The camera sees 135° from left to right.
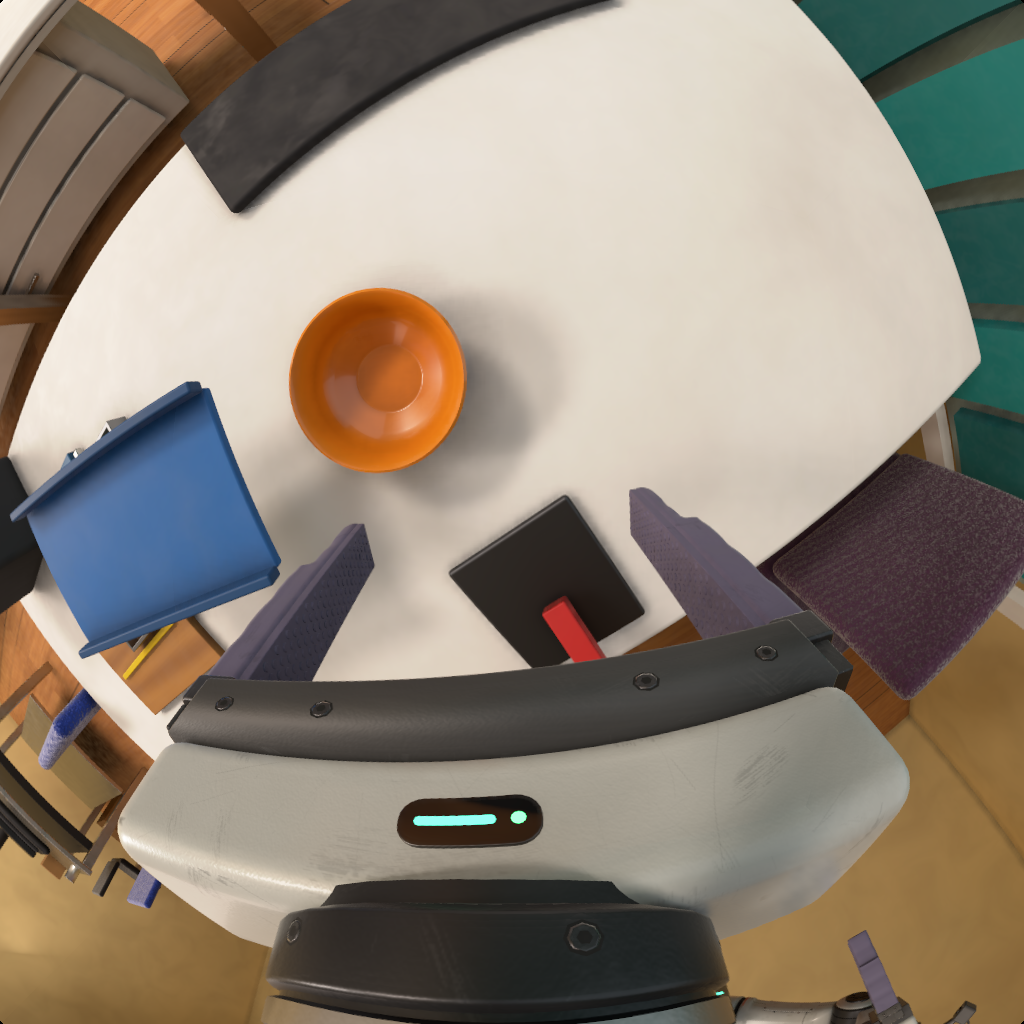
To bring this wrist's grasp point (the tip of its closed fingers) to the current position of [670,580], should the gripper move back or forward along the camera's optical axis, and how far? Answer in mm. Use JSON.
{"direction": "back", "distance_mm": 53}

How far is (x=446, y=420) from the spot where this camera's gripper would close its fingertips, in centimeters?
10.9

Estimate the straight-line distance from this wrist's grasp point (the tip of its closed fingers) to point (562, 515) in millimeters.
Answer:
143

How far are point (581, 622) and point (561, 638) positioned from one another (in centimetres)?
2.3

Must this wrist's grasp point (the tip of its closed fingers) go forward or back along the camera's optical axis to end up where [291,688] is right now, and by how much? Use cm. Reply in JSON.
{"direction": "back", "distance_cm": 13.3}

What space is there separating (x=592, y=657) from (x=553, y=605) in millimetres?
55

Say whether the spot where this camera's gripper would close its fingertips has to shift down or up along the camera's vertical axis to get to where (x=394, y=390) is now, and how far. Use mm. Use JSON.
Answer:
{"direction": "up", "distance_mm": 99}

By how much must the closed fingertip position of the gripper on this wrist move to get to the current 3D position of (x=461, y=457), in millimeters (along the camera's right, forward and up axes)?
(-32, 125, 50)

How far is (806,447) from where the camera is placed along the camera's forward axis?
335 mm

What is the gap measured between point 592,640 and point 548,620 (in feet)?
0.139

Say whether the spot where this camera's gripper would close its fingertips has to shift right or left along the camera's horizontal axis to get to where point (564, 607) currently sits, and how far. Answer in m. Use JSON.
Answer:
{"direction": "right", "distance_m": 0.049}

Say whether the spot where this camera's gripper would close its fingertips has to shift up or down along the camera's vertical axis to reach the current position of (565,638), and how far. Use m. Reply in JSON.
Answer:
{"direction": "down", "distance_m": 0.095}

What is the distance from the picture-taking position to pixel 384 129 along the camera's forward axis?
240 millimetres

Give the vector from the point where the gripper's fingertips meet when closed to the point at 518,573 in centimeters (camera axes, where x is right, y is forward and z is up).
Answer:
(1.2, 15.1, -4.3)

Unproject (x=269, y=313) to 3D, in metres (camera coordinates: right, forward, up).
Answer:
(-0.196, 0.288, 0.160)

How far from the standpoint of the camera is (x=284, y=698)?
0.236 ft

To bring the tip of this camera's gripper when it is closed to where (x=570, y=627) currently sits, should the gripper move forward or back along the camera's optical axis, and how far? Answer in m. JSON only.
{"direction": "forward", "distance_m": 0.135}

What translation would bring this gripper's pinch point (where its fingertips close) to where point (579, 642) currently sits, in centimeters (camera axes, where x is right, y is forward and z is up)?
(6.2, 13.5, -9.9)

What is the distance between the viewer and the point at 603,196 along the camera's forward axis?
266 millimetres

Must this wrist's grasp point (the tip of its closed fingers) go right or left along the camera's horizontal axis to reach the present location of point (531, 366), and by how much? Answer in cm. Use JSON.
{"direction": "right", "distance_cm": 2.1}
